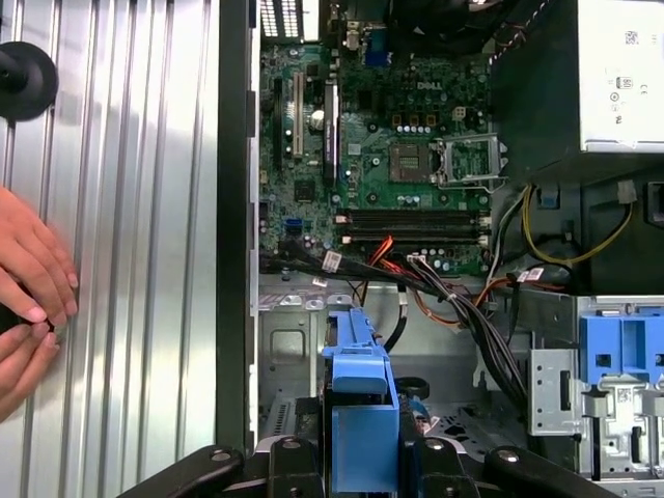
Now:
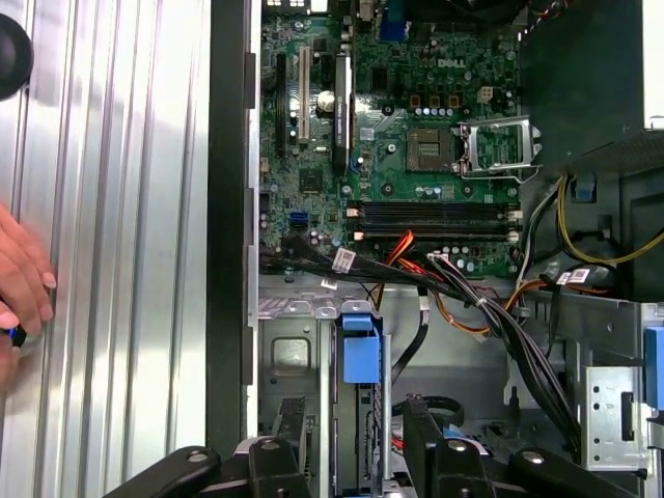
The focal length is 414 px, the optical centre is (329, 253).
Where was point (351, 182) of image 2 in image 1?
[340, 191]
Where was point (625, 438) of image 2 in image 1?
[563, 408]
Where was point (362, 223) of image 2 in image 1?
[350, 228]
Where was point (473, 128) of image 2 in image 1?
[448, 143]
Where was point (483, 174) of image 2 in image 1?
[458, 185]
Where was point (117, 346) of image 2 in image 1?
[133, 338]
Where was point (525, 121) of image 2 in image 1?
[494, 138]
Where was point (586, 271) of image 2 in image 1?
[541, 270]
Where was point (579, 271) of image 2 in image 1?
[535, 270]
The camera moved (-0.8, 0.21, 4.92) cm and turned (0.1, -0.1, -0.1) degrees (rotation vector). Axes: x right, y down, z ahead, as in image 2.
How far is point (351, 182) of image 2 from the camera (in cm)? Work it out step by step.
Match in image 1: (340, 191)
Lens distortion: small
Without the rotation = (340, 191) rotated by (-0.1, 0.1, 0.1) degrees = (341, 192)
Parallax in x = 341 − 351 = -10 px
Pixels from centre = 341 − 329 = 12 px
Depth = (focal length × move right − pixels from centre × move ahead) / parallax = (414 × (-0.8) − 12 × 4.92) / (-10) = (-331.2 − 59.04) / (-10) = -390.24 / (-10) = 39.0 cm
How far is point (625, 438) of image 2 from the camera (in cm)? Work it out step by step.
Match in image 1: (563, 408)
Lens distortion: small
Without the rotation = (563, 408) rotated by (-0.1, 0.1, 0.1) degrees = (564, 409)
Parallax in x = 564 − 625 = -61 px
Pixels from centre = 564 − 329 = 235 px
Depth = (focal length × move right − pixels from centre × move ahead) / parallax = (414 × (-0.8) − 235 × 4.92) / (-61) = (-331.2 − 1156.2) / (-61) = -1487.4 / (-61) = 24.4 cm
